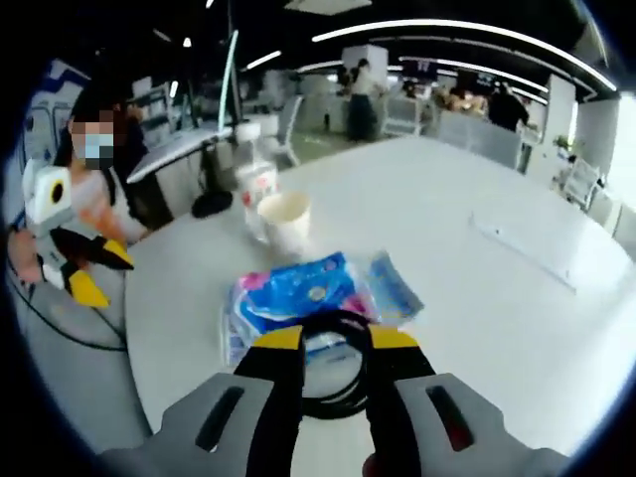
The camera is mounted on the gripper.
How wide must the gripper open to fit around the paper cup located at (283, 211)? [inches] Number only.
2.0
Depth of the paper cup located at (283, 211) from the viewer? [inches] Number only.
10.6
